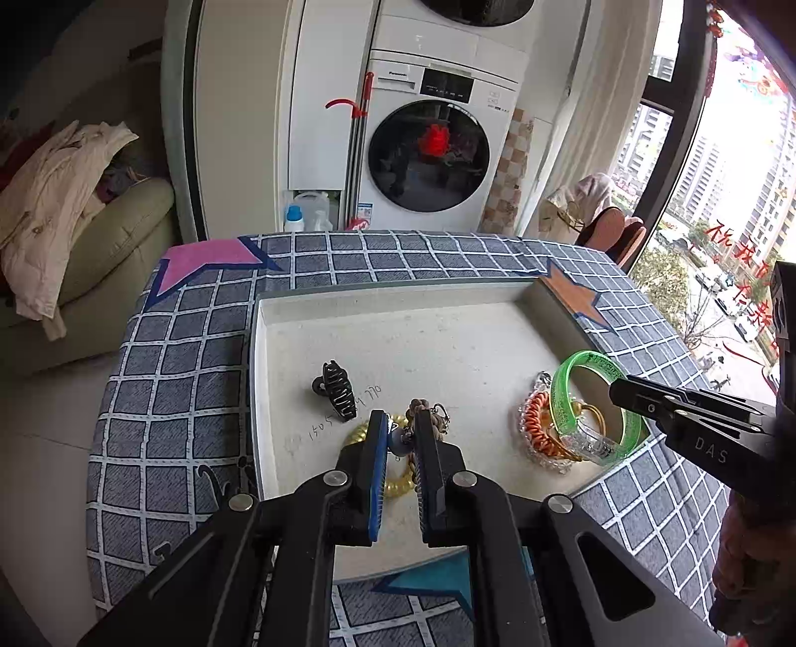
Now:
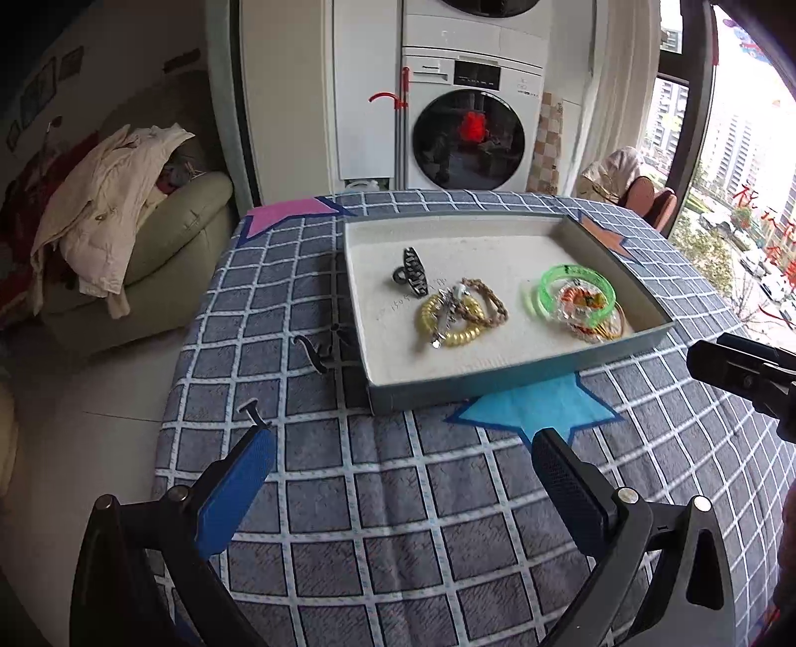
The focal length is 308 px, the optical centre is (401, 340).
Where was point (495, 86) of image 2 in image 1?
[465, 98]
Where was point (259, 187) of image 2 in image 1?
[201, 200]
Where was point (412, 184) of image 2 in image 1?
[363, 199]
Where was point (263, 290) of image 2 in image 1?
[167, 385]
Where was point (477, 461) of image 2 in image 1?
[408, 629]
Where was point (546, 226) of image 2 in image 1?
[512, 292]
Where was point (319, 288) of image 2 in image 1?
[226, 393]
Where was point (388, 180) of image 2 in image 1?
[339, 193]
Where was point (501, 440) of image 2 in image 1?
[436, 607]
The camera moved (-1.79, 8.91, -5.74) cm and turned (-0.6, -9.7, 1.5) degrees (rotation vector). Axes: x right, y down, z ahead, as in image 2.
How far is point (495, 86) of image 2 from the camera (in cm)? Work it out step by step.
Same point in image 1: (465, 98)
Lens distortion: too large to triangulate
Depth by eye ≈ 87.3 cm
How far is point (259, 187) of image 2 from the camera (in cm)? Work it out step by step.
Same point in image 1: (201, 200)
Lens distortion: too large to triangulate
Depth by eye ≈ 89.0 cm
